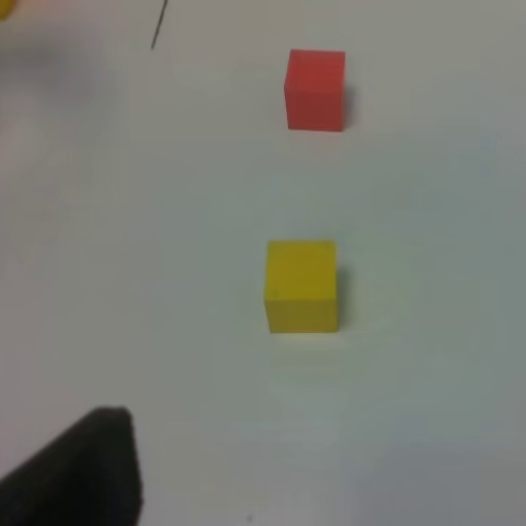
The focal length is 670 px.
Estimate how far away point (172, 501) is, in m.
0.327
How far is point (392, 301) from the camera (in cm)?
39.7
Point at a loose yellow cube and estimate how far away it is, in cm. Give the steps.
Location: (300, 284)
Opposite edges: (301, 240), (301, 332)
Size in pixels = 332 - 240 = 92 px
Real size ≈ 5.2 cm
Depth = focal length × real size / size in pixels = 670 × 5.2 / 92 = 37.9 cm
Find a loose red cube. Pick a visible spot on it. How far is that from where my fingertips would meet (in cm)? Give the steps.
Where the fingertips would meet: at (355, 430), depth ≈ 12.0 cm
Loose red cube: at (317, 89), depth ≈ 45.1 cm
Ahead = object depth - fingertip depth = 45.1 - 12.0 = 33.1 cm
Right of the fingertips ≈ -1.9 cm
Down from the fingertips ≈ -14.8 cm
Straight-line distance = √(ahead² + right² + down²) = √(33.1² + (-1.9)² + (-14.8)²) = 36.3 cm
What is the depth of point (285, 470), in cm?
33.7
